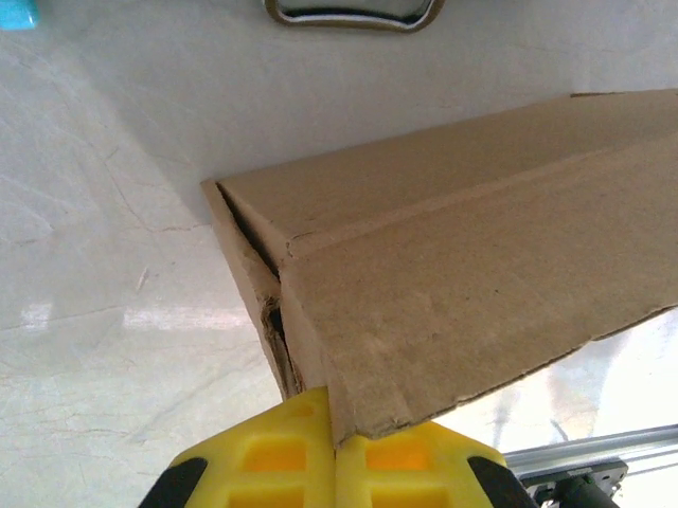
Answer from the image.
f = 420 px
* **farther item, the spot at pixel (588, 77) vs the spot at pixel (473, 466):** The spot at pixel (588, 77)
* **farther item, the spot at pixel (391, 135) vs the spot at pixel (123, 49):** The spot at pixel (391, 135)
* **farther item, the spot at pixel (157, 458) vs the spot at pixel (114, 219):** The spot at pixel (157, 458)
* **depth at the spot at pixel (51, 401):** 10.1 inches
* **the spot at pixel (51, 401) to the spot at pixel (391, 135) straight line:** 10.8 inches
* **Distance (the spot at pixel (114, 219), the spot at pixel (157, 458)):** 7.2 inches
* **est. distance the spot at pixel (123, 49) to the spot at pixel (588, 77):** 12.6 inches
